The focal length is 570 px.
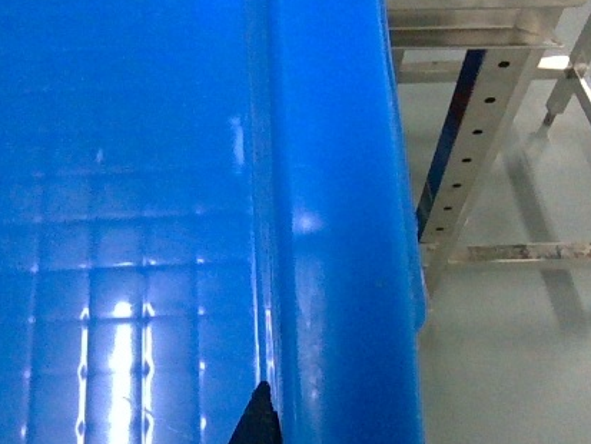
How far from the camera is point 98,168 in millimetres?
240

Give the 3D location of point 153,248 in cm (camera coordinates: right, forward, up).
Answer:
(-5.8, 23.0, -1.1)

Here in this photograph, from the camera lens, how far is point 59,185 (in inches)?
9.34

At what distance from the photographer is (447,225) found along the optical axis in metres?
0.848

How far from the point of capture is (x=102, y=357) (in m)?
0.214

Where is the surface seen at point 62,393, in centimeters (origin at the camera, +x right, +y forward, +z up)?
(-8.8, 20.8, -6.5)

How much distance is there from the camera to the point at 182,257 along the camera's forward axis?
23.0 centimetres

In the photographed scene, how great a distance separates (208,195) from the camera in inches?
9.65

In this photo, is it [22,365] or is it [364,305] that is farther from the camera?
[22,365]

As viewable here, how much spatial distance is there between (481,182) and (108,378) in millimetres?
667

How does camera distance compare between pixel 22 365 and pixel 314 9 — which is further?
pixel 22 365

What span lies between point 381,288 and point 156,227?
0.581 ft

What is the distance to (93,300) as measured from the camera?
22.2cm

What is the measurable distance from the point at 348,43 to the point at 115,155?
0.183 metres

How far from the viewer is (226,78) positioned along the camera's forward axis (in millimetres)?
272

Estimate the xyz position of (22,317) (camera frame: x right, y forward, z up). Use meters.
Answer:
(-0.108, 0.218, -0.037)

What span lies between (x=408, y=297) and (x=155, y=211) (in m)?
0.181

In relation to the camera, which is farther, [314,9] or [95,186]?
[95,186]

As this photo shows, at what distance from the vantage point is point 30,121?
0.816ft

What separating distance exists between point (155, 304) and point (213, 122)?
0.288ft

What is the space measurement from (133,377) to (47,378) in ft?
0.107
